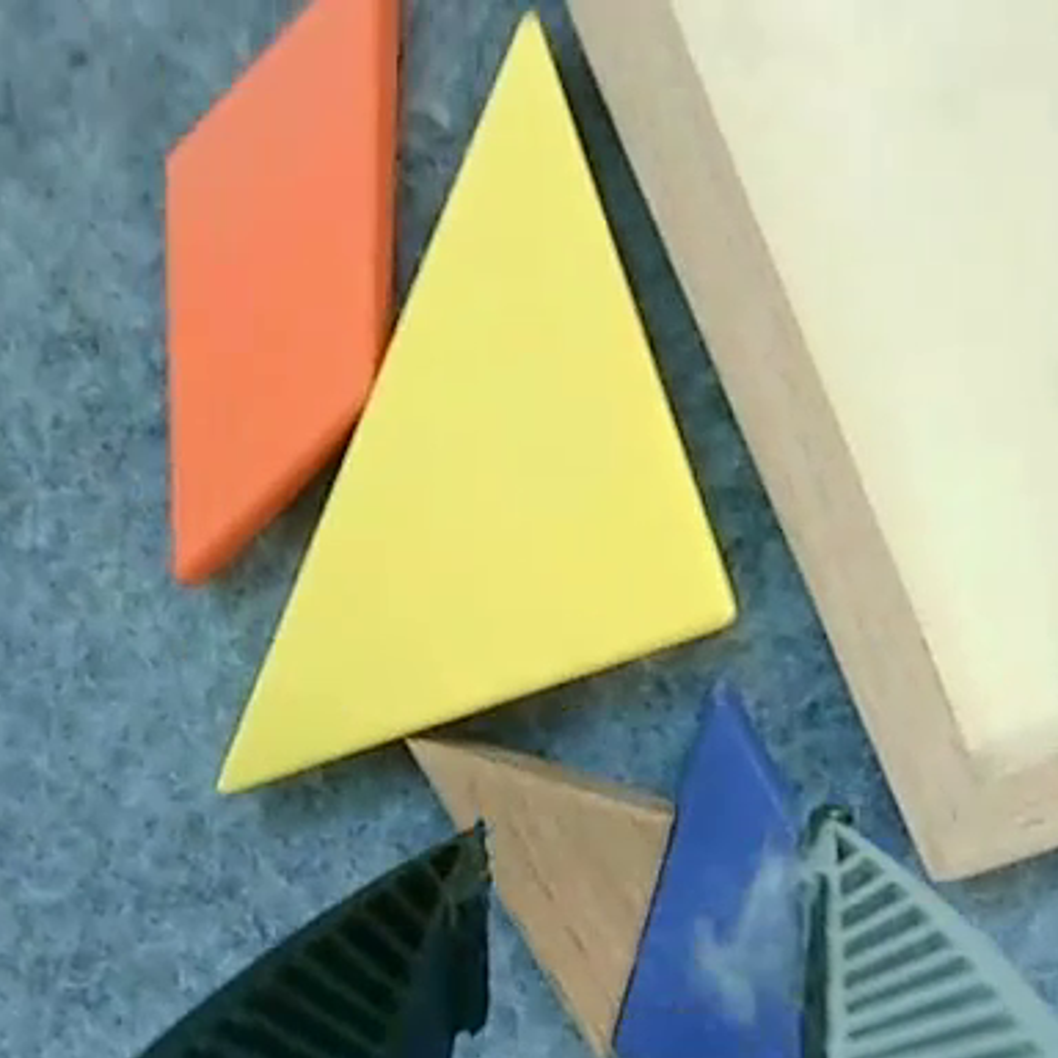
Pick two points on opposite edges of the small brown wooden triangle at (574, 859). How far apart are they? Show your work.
True size: about 2.4 cm
Edges: (501, 904), (666, 804)
Size in pixels = sqrt((666 - 501)^2 + (904 - 804)^2) = 193 px
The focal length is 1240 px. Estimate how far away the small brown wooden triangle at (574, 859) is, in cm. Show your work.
Depth = focal length * true size / size in pixels = 1240 * 2.4 / 193 = 15.4 cm
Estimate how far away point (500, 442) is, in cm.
14.3
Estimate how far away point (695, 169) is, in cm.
13.5
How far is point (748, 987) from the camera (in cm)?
15.0
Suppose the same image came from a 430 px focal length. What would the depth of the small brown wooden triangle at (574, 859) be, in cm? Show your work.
Depth = focal length * true size / size in pixels = 430 * 2.4 / 193 = 5.3 cm
